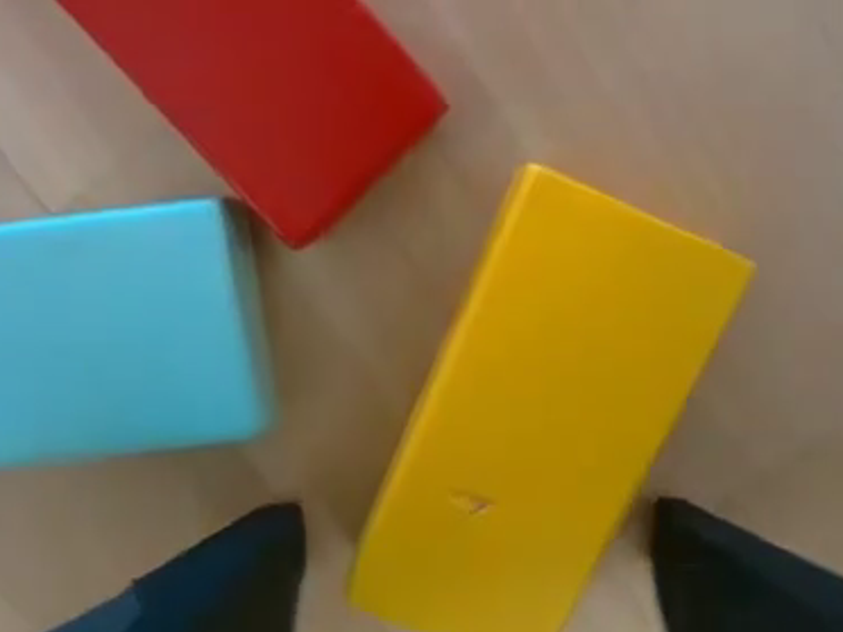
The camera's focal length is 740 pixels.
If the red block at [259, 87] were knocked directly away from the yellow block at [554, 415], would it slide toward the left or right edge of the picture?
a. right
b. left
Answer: b.
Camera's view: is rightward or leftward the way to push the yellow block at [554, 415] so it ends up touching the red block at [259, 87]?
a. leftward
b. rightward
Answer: a.
